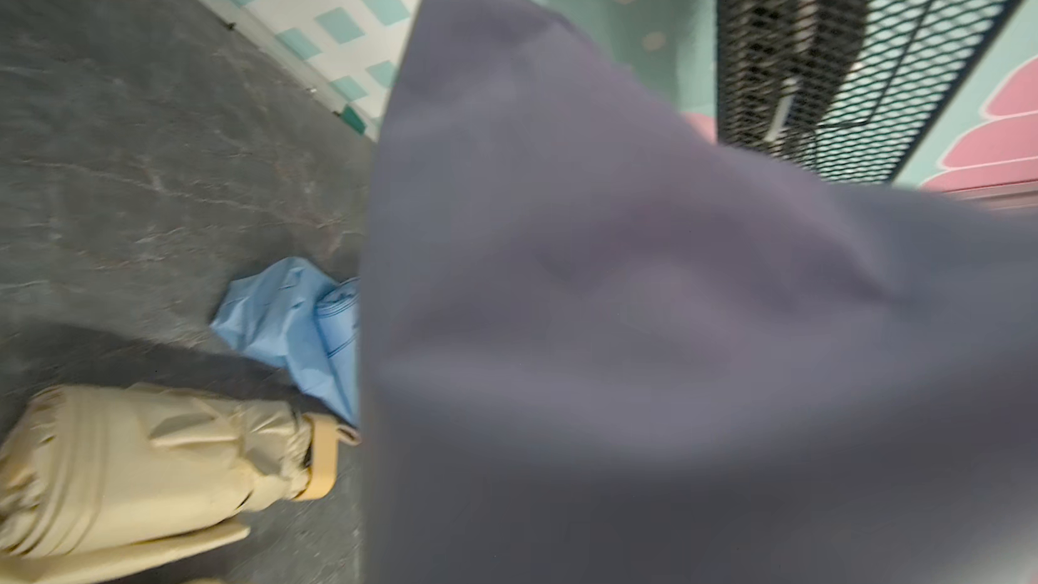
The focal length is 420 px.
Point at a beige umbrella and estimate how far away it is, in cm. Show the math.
Location: (111, 487)
Opposite edges: (104, 388), (153, 566)
Span in pixels = √((153 - 104)² + (566 - 388)²) = 185 px
True span ≈ 8.5 cm
Depth = focal length · true span / span in pixels = 420 · 8.5 / 185 = 19.3 cm
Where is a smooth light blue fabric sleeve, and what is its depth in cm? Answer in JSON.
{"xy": [274, 302], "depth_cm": 27.7}
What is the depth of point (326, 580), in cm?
33.4
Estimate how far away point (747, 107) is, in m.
0.19
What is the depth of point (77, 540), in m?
0.17
